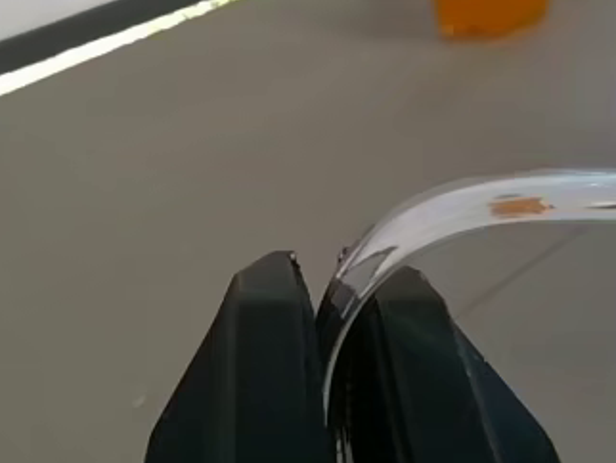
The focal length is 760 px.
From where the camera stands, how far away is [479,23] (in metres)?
0.424

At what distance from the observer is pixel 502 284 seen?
0.223m

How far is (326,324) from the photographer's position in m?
0.082

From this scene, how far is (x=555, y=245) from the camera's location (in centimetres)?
22.6

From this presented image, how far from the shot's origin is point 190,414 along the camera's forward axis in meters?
0.069

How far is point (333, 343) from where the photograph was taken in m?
0.081
